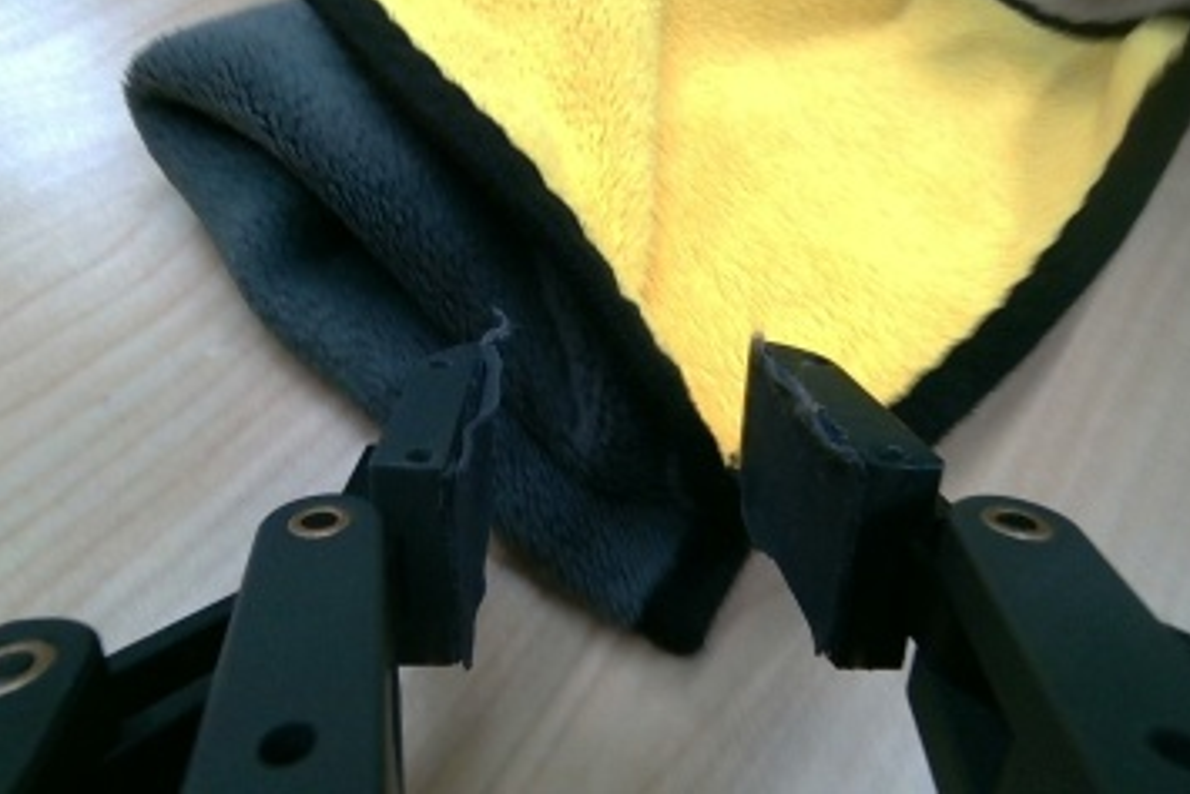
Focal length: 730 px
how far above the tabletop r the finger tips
approx. 0.023 m
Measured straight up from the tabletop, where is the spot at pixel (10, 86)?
approx. 0.000 m
